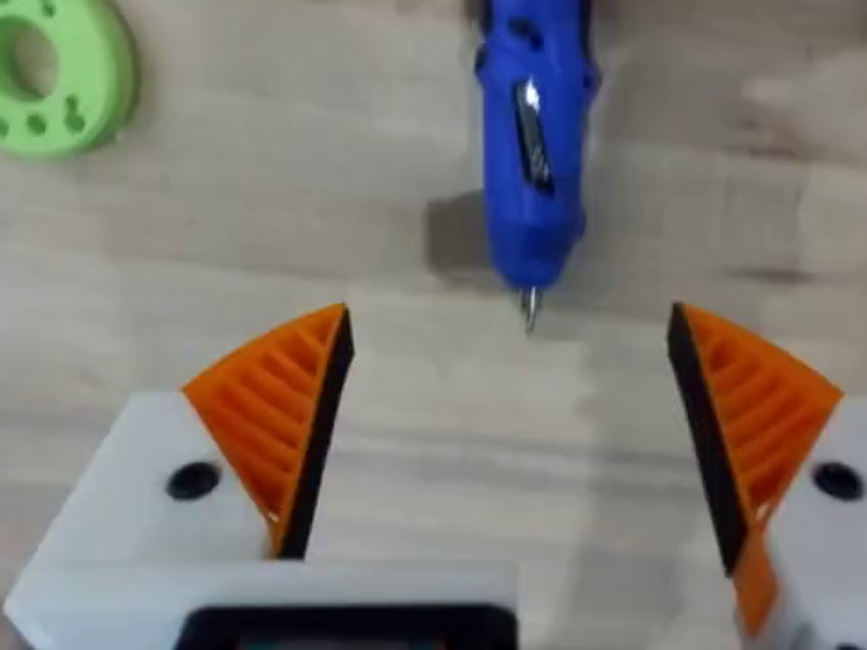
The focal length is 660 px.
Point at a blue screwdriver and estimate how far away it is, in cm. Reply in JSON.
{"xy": [539, 74], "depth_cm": 29.4}
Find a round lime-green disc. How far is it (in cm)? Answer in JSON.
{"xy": [53, 125], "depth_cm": 32.4}
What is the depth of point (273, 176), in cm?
35.0
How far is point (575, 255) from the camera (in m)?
0.357
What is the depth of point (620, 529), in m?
0.403
